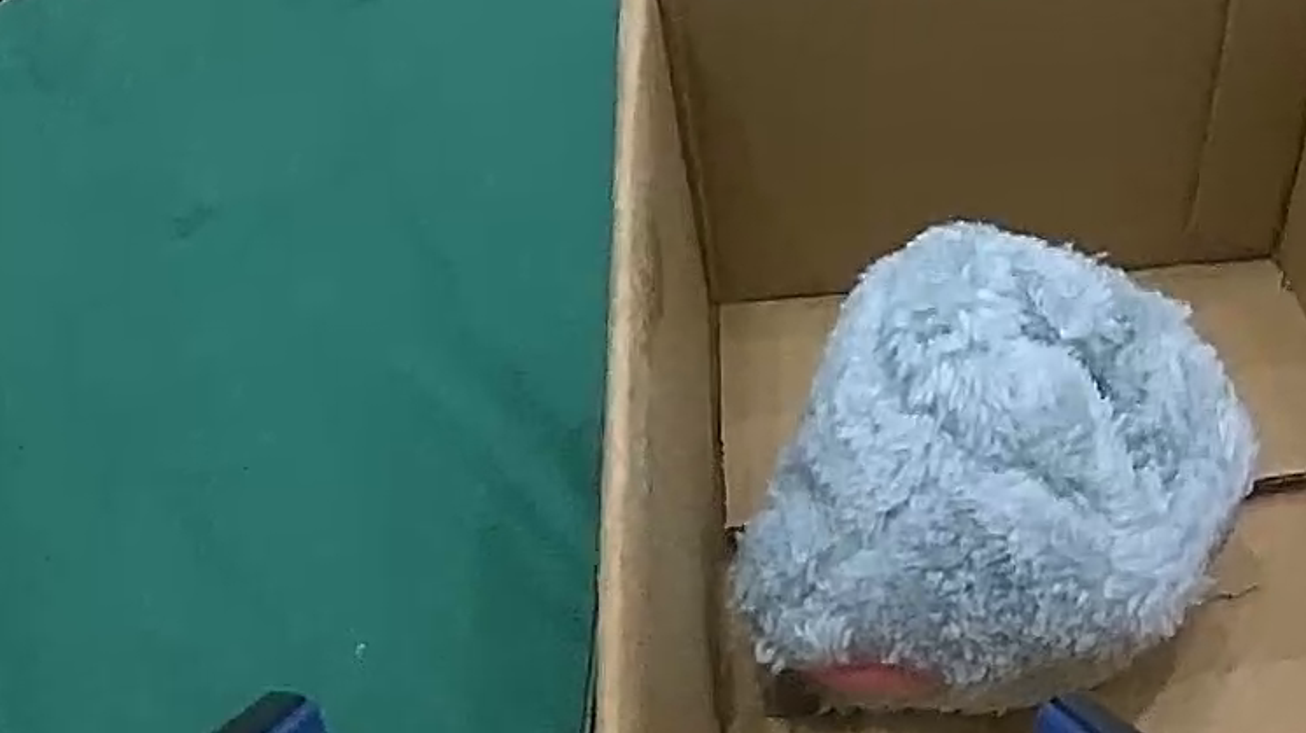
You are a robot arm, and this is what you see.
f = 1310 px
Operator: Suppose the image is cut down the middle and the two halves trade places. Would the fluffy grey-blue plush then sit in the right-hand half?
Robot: no
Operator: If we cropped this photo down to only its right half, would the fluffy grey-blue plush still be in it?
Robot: yes
